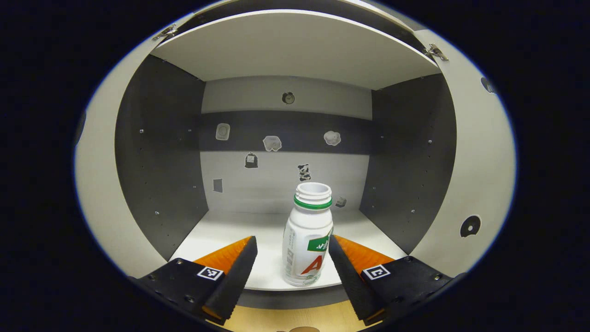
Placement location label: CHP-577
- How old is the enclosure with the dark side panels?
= Its age cannot be determined from the photo.
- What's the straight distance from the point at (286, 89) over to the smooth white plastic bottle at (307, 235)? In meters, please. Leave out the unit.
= 0.373
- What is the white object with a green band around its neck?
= It is an open bottle without a cap.
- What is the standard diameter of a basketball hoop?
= A standard basketball hoop has an inner diameter of 18 inches, or about 46 centimetres.
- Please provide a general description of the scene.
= A white bottle with green and red markings stands inside an open, box-like enclosure with dark side panels. Two gripper fingers with orange and black parts extend toward it from below. Several small patches are visible on the light and dark bands of the back wall.
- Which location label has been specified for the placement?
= The specified location label is CHP-577.
